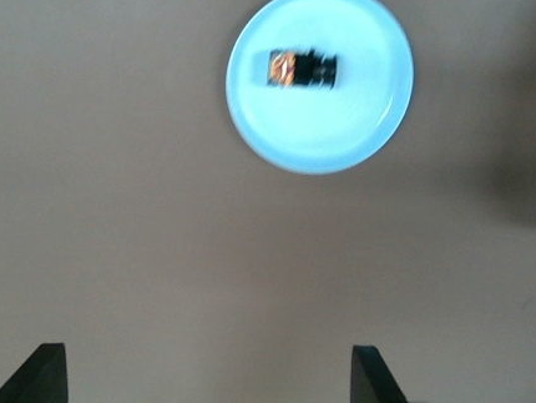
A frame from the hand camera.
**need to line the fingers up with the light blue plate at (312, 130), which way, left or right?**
Right.

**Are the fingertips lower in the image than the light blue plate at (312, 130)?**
Yes.

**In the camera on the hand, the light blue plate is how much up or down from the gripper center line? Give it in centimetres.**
Up: 9.3 centimeters.

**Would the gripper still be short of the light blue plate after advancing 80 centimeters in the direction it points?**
No.

